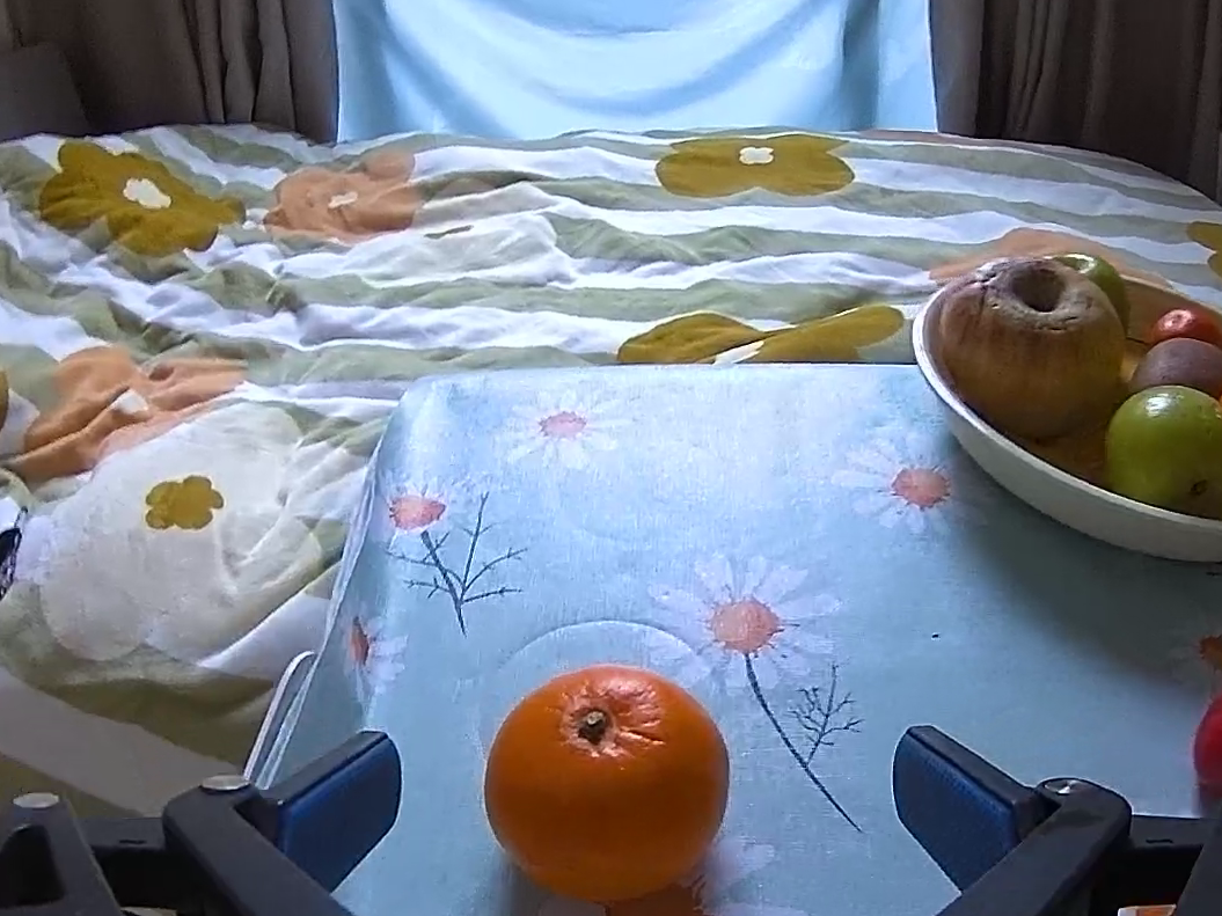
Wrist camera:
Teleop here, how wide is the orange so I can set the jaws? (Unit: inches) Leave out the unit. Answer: 2
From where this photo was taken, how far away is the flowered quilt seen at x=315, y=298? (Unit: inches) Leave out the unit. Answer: 36
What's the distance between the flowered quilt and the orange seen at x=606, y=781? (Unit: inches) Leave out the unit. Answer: 35
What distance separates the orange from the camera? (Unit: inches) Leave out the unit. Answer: 7
